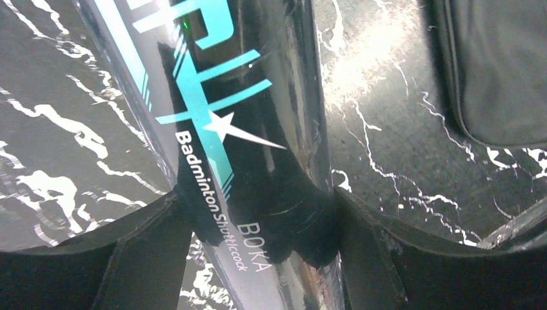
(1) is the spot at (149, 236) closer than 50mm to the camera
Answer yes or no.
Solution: no
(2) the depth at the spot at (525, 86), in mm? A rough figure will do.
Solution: Close to 167mm.
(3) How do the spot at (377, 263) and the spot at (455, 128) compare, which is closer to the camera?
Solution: The spot at (377, 263), I think.
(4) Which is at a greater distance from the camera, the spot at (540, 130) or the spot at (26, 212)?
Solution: The spot at (26, 212) is the farther one.
